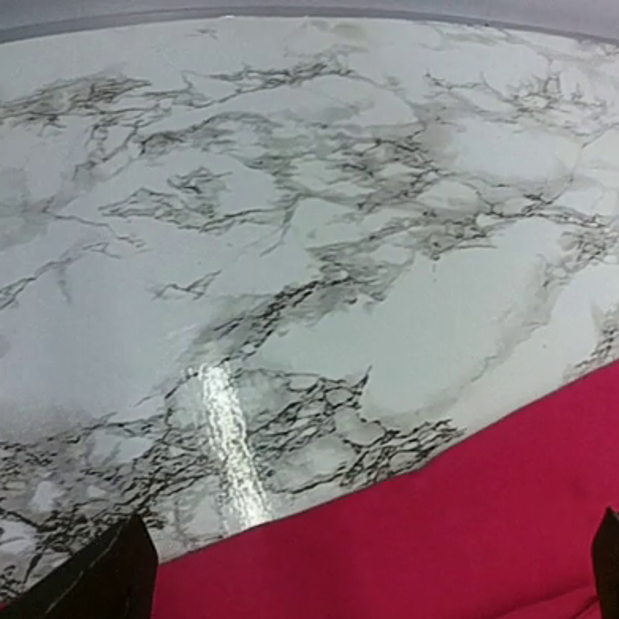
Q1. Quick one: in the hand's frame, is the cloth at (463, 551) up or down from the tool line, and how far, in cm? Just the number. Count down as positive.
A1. 12.5

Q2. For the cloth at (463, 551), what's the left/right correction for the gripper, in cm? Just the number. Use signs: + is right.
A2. 4.3

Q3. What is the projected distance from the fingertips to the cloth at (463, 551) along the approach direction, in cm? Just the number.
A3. 9.0

